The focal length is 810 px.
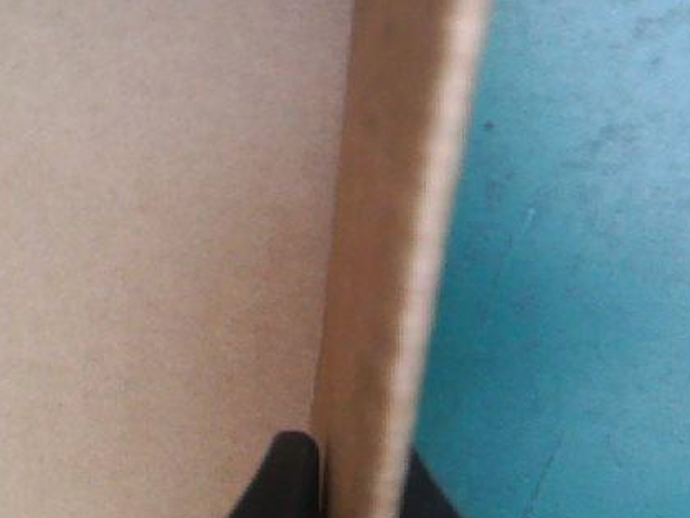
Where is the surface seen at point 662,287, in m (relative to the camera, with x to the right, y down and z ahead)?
(0.062, 0.006, 0.162)

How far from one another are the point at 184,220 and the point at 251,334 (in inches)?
1.09

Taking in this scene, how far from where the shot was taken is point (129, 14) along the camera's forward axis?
6.38 inches

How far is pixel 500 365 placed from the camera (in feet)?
0.557

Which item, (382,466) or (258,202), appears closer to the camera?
(382,466)

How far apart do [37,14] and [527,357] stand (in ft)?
0.398

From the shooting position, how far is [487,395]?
6.75 inches

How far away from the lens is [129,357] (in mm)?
176

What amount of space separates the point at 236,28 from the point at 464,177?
53mm

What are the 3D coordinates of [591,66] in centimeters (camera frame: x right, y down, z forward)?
(4.6, -3.6, 15.6)

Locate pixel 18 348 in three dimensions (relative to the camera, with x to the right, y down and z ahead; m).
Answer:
(-0.072, 0.020, 0.179)

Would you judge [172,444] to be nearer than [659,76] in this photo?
No

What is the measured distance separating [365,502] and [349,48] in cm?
9.6

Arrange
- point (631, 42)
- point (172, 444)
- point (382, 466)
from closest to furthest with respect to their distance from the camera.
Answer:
point (382, 466), point (631, 42), point (172, 444)

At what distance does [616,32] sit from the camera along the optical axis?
15.5 cm

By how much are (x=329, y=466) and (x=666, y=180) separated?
0.092m

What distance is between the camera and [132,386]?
178 mm

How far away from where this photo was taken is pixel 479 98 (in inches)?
6.31

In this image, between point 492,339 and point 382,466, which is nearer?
point 382,466

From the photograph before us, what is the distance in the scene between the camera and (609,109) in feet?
0.516

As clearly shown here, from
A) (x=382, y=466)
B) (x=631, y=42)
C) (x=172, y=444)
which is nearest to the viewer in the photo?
(x=382, y=466)

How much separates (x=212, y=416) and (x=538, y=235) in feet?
0.260

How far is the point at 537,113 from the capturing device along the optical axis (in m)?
0.159
